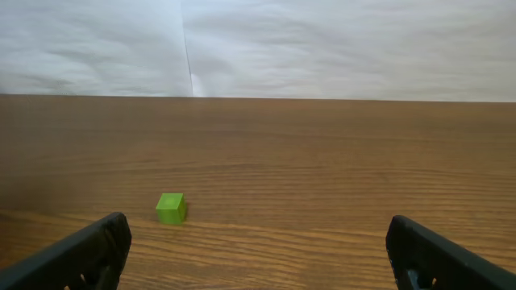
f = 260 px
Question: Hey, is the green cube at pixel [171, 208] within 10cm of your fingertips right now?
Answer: no

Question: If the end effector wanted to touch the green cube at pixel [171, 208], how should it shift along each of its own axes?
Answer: left 10.2cm; down 13.3cm; forward 16.0cm

